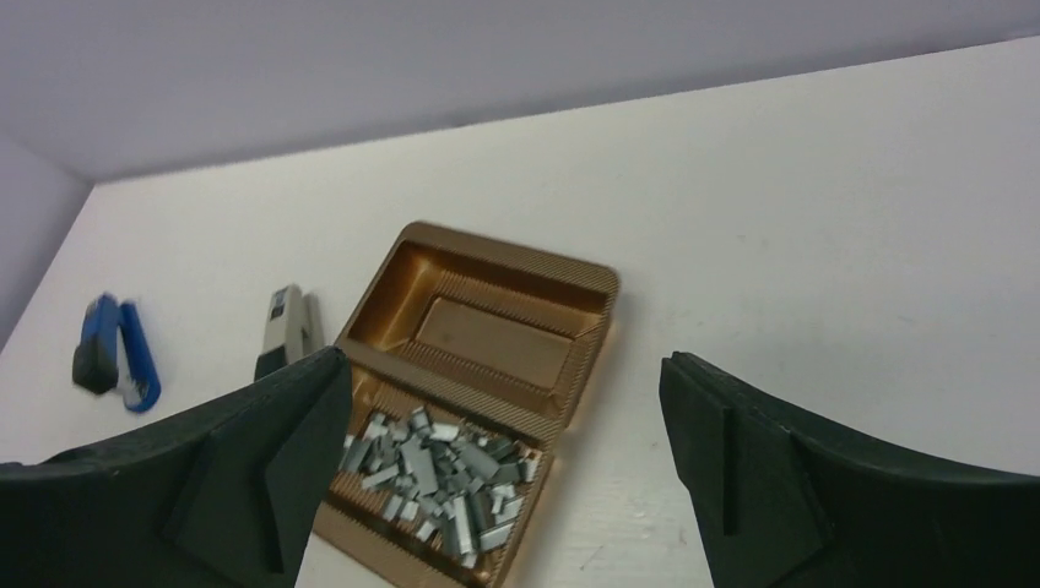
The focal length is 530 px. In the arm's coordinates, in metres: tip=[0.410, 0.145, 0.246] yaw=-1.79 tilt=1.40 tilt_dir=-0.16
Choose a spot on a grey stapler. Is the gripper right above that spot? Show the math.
Grey stapler: at (293, 337)
Spot straight below the gripper: (626, 495)
Error right in the image ~ -0.263 m
Error up in the image ~ 0.135 m
Image right, in the arm's axes = (cos(yaw), sin(yaw)) = (cos(-1.79), sin(-1.79)) = (-0.217, -0.976)
Image up, in the arm's axes = (-sin(yaw), cos(yaw)) = (0.976, -0.217)
Move = error right * image right + error up * image up = -0.263 * (-0.217, -0.976) + 0.135 * (0.976, -0.217) = (0.189, 0.227) m
New position = tip + move = (0.410, 0.145) + (0.189, 0.227) = (0.599, 0.372) m
Length of the move = sqrt(0.189**2 + 0.227**2) = 0.295 m
Lined up (within 0.02 m)? 0.295 >= 0.02, so no
